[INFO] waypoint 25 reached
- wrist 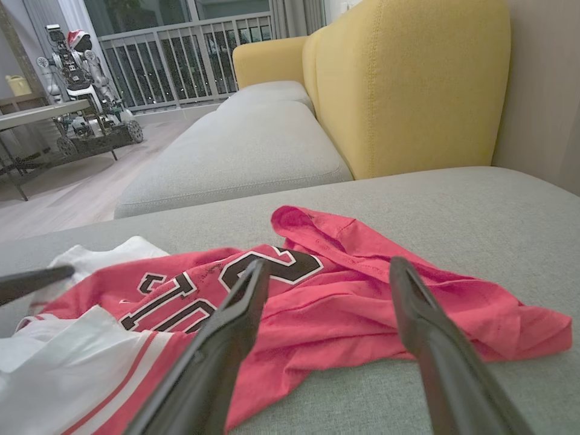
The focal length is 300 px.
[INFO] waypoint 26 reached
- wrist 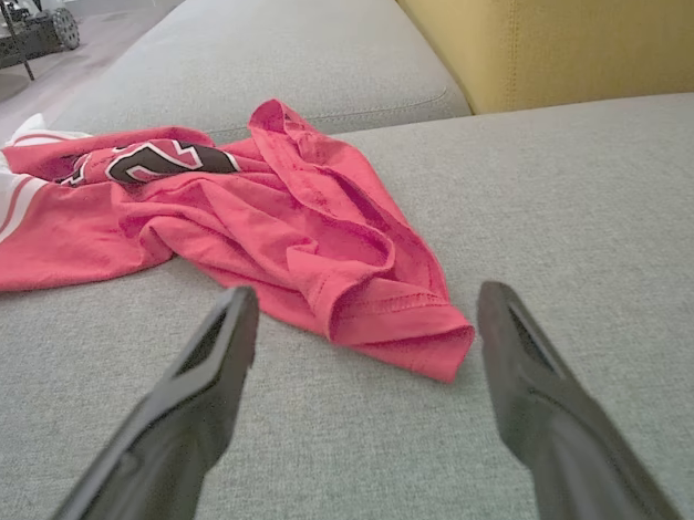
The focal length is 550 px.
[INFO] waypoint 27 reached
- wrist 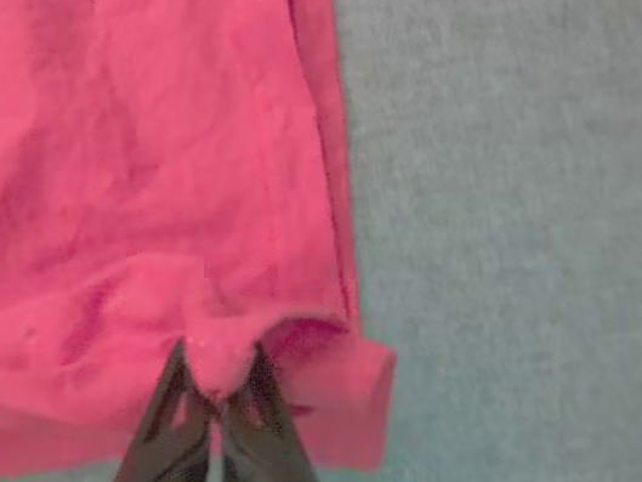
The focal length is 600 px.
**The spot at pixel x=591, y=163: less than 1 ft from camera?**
Yes

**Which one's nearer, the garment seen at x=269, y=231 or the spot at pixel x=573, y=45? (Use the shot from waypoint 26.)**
The garment seen at x=269, y=231

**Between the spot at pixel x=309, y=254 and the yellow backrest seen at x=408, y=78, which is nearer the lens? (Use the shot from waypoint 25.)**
The spot at pixel x=309, y=254

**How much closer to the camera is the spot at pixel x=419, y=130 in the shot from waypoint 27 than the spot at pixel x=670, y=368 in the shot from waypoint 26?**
0.2 ft

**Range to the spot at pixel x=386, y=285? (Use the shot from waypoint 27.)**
About 0.5 ft

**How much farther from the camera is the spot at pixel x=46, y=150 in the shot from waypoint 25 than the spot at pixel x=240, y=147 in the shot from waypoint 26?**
8.6 ft

